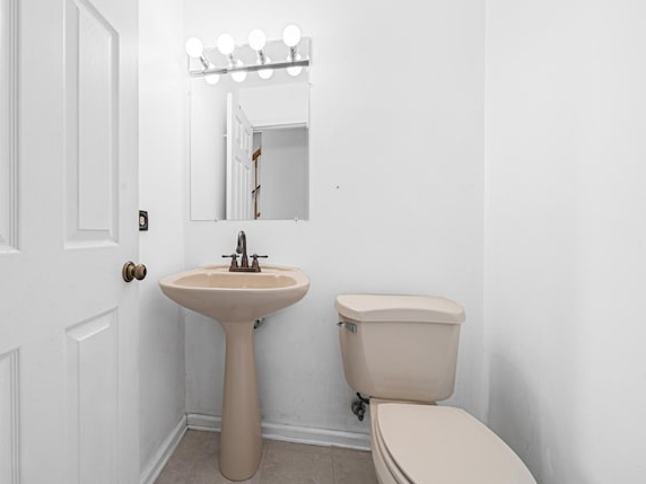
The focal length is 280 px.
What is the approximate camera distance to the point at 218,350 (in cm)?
140

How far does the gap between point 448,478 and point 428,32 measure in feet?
5.19

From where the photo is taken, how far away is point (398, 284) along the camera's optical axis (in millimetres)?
1293

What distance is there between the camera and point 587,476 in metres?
0.71

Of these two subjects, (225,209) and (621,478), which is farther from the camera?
(225,209)

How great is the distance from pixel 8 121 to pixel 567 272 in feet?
4.13

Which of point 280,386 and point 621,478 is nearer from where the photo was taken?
point 621,478

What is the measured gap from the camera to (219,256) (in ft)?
4.56

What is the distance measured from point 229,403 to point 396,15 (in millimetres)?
1817

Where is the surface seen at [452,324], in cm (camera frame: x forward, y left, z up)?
(103, -46, -29)

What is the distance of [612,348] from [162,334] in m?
1.48

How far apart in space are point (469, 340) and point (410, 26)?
1.41m

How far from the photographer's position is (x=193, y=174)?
1.39 metres

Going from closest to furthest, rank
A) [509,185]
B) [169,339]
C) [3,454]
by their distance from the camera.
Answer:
[3,454]
[509,185]
[169,339]

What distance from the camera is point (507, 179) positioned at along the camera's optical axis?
1.08 m

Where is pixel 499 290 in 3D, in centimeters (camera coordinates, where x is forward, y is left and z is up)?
(115, -69, -19)

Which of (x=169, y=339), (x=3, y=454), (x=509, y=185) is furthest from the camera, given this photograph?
(x=169, y=339)

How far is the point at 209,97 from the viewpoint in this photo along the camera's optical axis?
1.38 meters

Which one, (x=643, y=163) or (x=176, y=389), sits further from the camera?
(x=176, y=389)

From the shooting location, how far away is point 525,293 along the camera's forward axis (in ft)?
3.22

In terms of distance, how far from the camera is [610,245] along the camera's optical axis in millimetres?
664

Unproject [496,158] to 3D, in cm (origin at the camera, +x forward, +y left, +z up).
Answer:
(116, -70, 34)

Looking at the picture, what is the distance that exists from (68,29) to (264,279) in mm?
942
